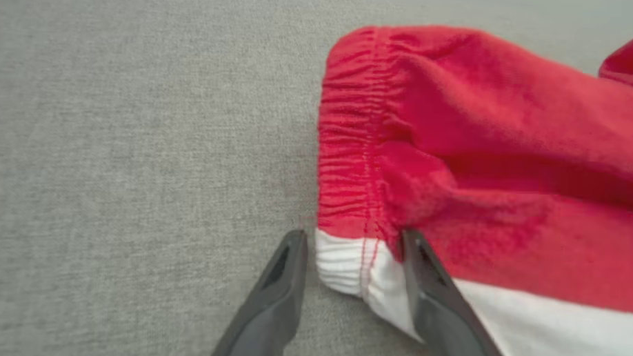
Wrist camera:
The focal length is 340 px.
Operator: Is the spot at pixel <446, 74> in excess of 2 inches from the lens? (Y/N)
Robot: Y
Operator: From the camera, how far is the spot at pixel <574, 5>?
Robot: About 25.6 inches
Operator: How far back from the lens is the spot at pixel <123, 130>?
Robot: About 5.6 inches
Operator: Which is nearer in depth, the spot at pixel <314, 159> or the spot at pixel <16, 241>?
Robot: The spot at pixel <16, 241>
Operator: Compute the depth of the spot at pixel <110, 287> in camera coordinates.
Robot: About 4.0 inches
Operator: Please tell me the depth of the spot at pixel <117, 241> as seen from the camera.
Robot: About 4.4 inches
